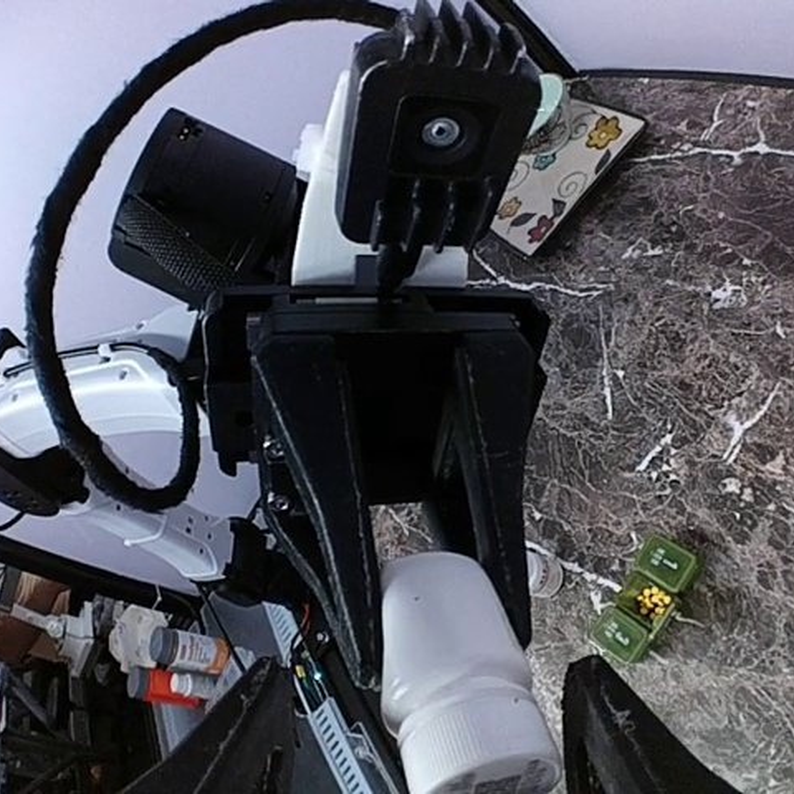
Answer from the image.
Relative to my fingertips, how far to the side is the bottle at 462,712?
Right 0.005 meters.
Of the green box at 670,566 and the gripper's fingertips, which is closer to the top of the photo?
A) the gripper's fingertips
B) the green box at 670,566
B
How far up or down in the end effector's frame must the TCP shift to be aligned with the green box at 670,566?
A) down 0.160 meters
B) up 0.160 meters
A
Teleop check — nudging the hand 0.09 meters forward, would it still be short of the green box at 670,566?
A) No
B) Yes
B
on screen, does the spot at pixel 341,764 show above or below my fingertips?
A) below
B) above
A
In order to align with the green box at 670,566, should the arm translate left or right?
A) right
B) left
A
